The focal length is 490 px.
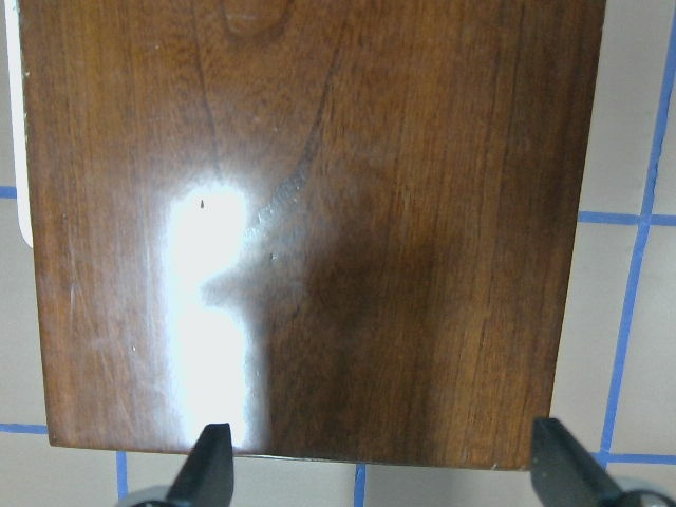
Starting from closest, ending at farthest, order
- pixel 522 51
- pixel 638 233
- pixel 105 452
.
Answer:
pixel 522 51 → pixel 638 233 → pixel 105 452

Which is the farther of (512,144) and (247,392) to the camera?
(247,392)

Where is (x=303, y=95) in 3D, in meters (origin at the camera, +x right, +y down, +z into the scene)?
(-0.017, -0.072, 0.219)

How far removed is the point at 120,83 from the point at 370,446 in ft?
0.696

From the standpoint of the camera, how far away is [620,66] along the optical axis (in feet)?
1.366

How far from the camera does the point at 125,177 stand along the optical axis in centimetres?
22.7

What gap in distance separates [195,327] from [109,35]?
0.455ft

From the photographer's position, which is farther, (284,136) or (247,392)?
(247,392)

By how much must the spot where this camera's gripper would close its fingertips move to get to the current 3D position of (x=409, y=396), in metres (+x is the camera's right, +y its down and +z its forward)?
(0.022, 0.014, 0.088)

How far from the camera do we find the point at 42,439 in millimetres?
489

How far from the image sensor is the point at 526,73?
0.216 metres

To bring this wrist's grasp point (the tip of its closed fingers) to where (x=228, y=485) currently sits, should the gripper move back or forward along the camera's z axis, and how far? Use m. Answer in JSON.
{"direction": "back", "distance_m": 0.018}

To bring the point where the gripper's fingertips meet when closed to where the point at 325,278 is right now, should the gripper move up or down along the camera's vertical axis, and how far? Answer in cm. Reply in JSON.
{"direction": "up", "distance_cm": 4.6}

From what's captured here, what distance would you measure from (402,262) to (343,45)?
0.101m

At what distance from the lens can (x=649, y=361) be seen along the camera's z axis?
1.544ft

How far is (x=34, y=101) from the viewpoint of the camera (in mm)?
221

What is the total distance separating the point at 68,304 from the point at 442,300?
182 millimetres

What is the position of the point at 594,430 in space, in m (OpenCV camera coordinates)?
(0.251, 0.173, 0.484)

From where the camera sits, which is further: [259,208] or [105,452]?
[105,452]

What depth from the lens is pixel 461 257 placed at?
0.765 ft

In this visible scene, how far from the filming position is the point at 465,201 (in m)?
0.228

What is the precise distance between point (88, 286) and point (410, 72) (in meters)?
0.182

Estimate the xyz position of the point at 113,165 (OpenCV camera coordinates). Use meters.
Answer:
(-0.105, -0.042, 0.226)

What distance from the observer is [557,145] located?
0.222 metres

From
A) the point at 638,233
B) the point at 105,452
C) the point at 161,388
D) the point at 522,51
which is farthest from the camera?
the point at 105,452

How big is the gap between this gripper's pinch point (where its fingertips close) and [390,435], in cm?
10.0

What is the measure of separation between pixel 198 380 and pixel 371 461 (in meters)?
0.099
